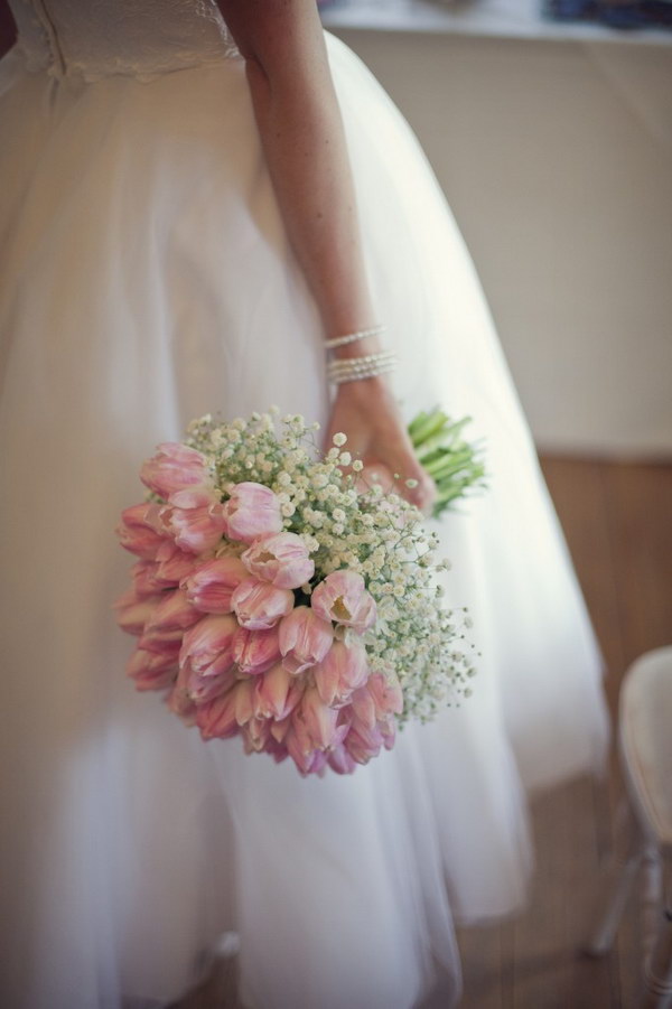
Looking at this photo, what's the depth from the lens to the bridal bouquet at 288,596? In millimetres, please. 912
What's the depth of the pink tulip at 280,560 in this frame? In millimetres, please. 897
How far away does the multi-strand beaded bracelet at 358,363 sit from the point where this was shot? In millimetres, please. 1146
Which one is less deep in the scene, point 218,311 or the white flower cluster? white flower cluster
